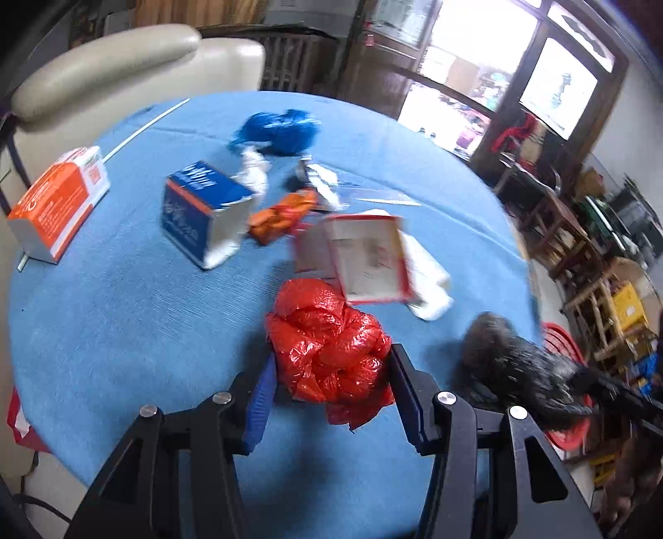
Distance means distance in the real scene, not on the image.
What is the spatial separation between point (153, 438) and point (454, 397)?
97 mm

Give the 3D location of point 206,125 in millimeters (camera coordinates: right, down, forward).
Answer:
(-227, -291, 358)

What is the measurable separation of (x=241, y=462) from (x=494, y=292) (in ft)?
0.977

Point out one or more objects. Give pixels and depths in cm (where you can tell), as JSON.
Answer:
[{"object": "orange box", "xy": [58, 203]}, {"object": "orange wrapper", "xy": [282, 216], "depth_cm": 21.2}, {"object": "blue tablecloth", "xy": [124, 332], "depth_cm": 14.3}, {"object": "blue box", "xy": [203, 212], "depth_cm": 16.1}, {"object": "blue bag", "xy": [278, 131], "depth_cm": 28.4}, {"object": "cream chair", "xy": [124, 62]}]

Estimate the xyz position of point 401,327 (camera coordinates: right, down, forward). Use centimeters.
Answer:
(5.7, 3.6, 20.1)

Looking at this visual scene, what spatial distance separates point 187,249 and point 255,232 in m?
0.062

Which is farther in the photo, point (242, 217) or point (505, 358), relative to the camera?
point (242, 217)

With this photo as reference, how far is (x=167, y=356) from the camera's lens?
144 mm

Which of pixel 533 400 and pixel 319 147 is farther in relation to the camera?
pixel 319 147

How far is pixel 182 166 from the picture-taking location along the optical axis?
270 millimetres

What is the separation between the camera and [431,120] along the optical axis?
2.300 m

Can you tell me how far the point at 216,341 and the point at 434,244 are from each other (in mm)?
246

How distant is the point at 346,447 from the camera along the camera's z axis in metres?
0.138

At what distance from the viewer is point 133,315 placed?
0.500 ft

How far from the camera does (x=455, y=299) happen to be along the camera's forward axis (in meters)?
0.233

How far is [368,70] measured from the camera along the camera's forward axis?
1355mm

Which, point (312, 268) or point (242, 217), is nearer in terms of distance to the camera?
point (312, 268)

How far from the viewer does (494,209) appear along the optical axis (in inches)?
15.60
